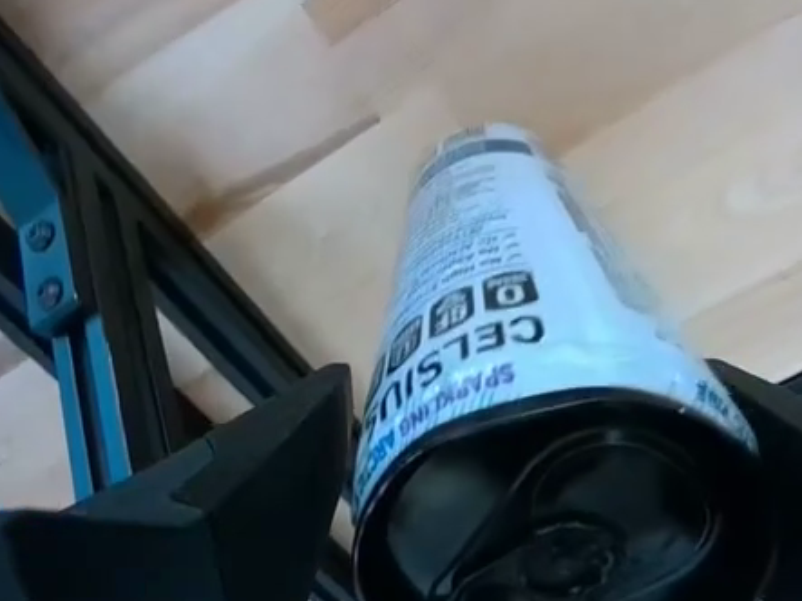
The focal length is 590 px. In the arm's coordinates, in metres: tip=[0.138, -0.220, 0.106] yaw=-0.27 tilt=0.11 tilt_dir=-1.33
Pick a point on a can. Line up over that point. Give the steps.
Can: at (558, 493)
Spot straight below the gripper: (521, 393)
Gap right in the picture ~ 0.000 m
Gap up in the picture ~ 0.007 m (as if seen from straight overhead; perspective puts the point's pixel below the landing spot)
Picture right, in the arm's axes = (cos(yaw), sin(yaw)) = (cos(-0.27), sin(-0.27)) = (0.964, -0.267)
Picture up, in the arm's axes = (-sin(yaw), cos(yaw)) = (0.267, 0.964)
Move = gap right * picture right + gap up * picture up = 0.000 * (0.964, -0.267) + 0.007 * (0.267, 0.964) = (0.002, 0.007) m
Target = tip + move = (0.138, -0.220) + (0.002, 0.007) = (0.140, -0.213) m
Distance to move = sqrt(0.002**2 + 0.007**2) = 0.007 m
Lined up already (within 0.02 m)? 0.007 < 0.02, so yes
